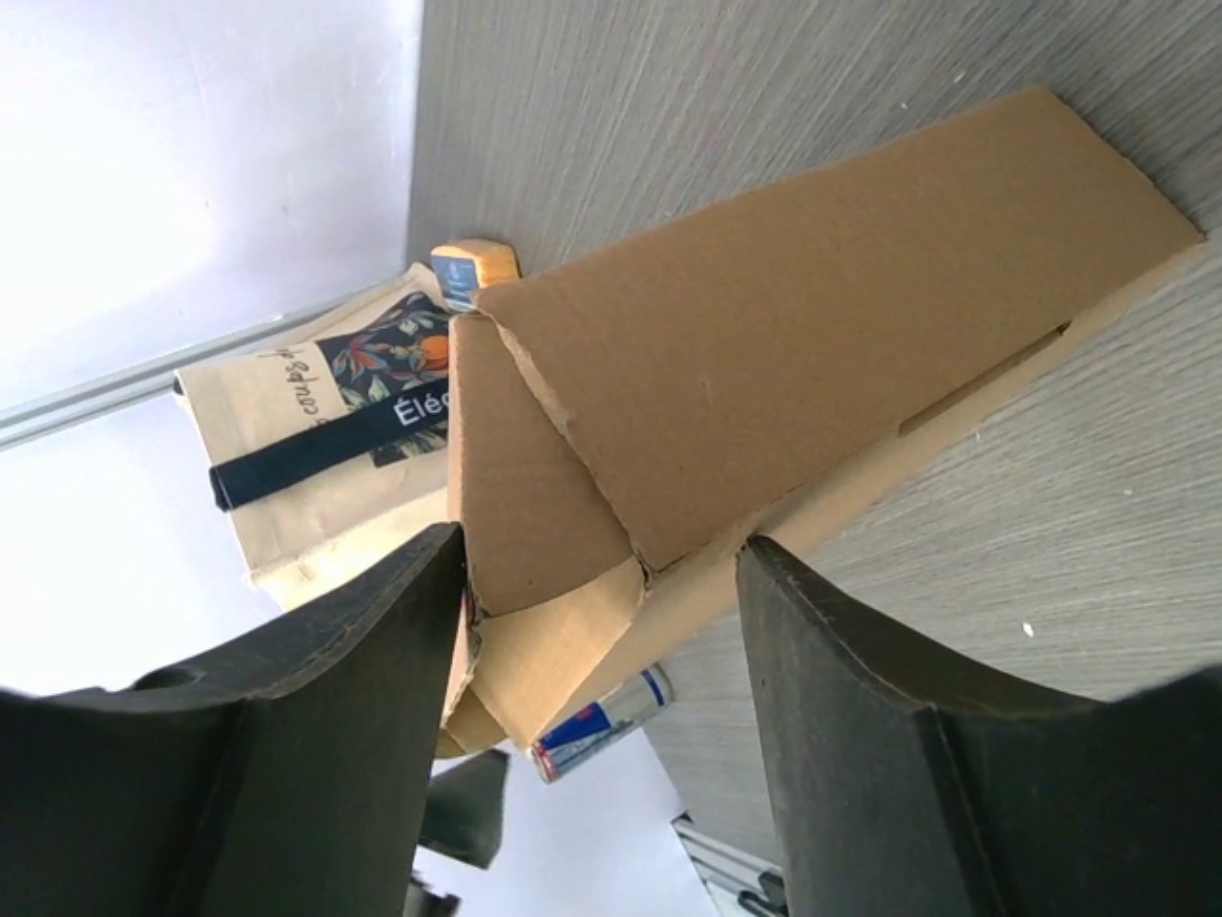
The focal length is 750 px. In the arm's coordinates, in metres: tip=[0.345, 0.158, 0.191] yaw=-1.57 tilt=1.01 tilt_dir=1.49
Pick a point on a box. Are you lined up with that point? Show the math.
Box: pixel (739, 371)
Where the gripper would land, going straight down: (1118, 290)
Gap right in the picture ≈ -0.004 m
Gap up in the picture ≈ 0.028 m (measured parallel to the ground, though from here the point appears below the landing spot)
Picture right, in the arm's axes = (cos(yaw), sin(yaw)) = (cos(-1.57), sin(-1.57)) = (0.001, -1.000)
Picture up, in the arm's axes = (-sin(yaw), cos(yaw)) = (1.000, 0.001)
Move = gap right × picture right + gap up × picture up = -0.004 × (0.001, -1.000) + 0.028 × (1.000, 0.001) = (0.028, 0.004) m
New position = tip + move = (0.345, 0.158) + (0.028, 0.004) = (0.373, 0.162) m
Length of the move = √(0.028² + 0.004²) = 0.028 m
Lined up (within 0.02 m)? 0.028 ≥ 0.02, so no
